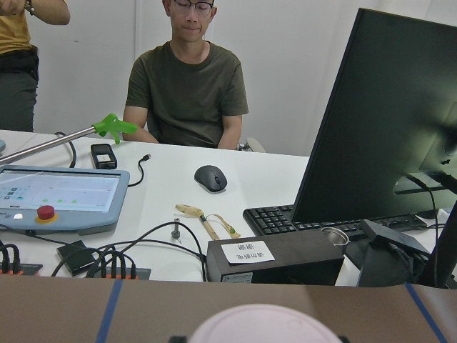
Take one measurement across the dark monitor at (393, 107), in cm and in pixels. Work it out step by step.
Real size ≈ 31.1 cm
Endpoints: (357, 219), (422, 21)
Size in pixels = sqrt((422 - 357)^2 + (219 - 21)^2) = 208 px
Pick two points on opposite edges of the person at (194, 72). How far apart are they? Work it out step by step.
Real size ≈ 43.9 cm
Endpoints: (133, 67), (243, 76)
Size in pixels = sqrt((243 - 133)^2 + (76 - 67)^2) = 110 px
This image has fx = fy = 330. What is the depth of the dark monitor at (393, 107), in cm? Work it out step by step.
Distance = focal length * real size / size in pixels = 330 * 31.1 / 208 = 49.3 cm
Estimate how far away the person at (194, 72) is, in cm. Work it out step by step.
Distance = focal length * real size / size in pixels = 330 * 43.9 / 110 = 131.7 cm
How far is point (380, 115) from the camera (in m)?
0.460
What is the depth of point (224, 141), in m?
1.348
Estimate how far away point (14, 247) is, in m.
0.484
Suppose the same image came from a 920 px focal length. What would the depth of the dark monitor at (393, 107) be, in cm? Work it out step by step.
Distance = focal length * real size / size in pixels = 920 * 31.1 / 208 = 137.6 cm
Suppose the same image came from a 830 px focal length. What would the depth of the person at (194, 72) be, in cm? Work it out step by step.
Distance = focal length * real size / size in pixels = 830 * 43.9 / 110 = 331.2 cm
